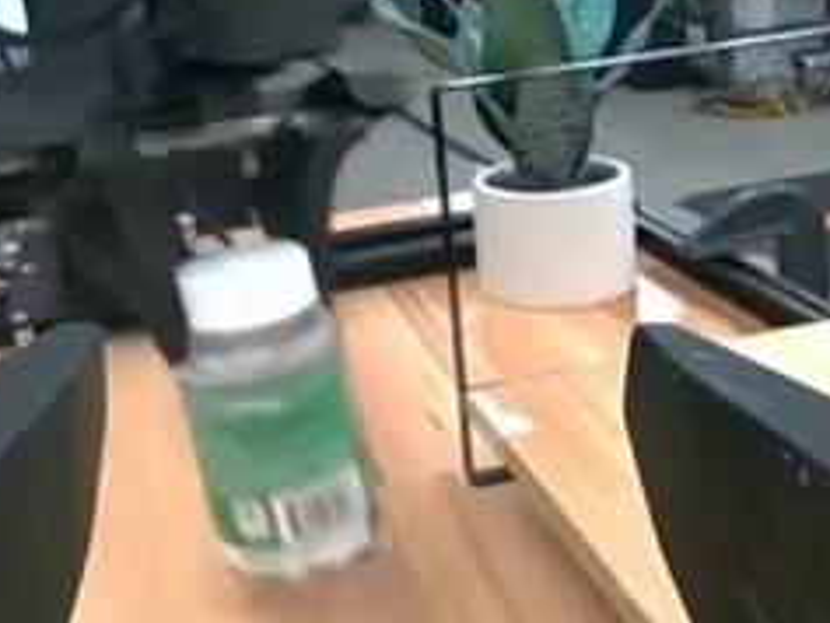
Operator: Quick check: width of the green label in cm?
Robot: Approx. 5.6 centimetres
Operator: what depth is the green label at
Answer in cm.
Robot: Approx. 39.9 centimetres
